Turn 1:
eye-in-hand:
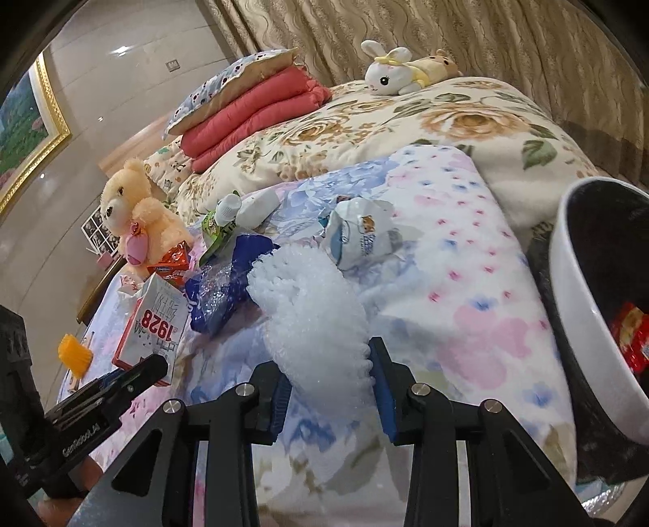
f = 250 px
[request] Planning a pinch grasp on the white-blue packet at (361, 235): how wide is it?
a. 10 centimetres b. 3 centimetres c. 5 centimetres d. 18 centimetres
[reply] c
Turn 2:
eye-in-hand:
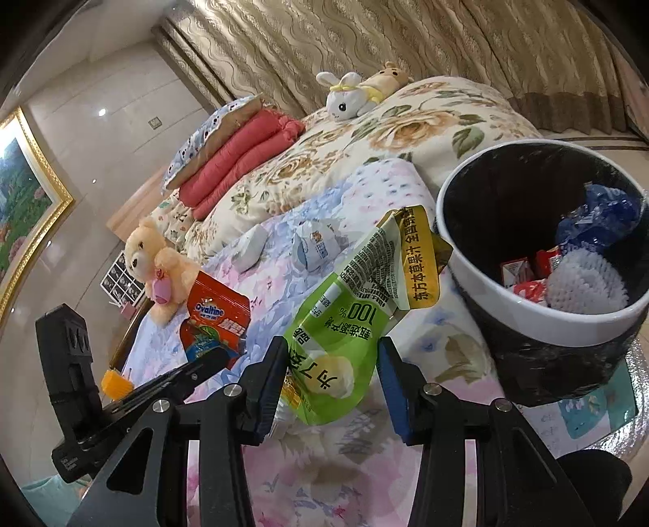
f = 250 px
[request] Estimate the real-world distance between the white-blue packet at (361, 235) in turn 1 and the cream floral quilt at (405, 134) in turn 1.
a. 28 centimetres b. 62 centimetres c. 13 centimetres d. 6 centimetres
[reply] a
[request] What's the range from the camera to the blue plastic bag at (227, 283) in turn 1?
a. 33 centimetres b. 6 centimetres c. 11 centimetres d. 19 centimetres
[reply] d
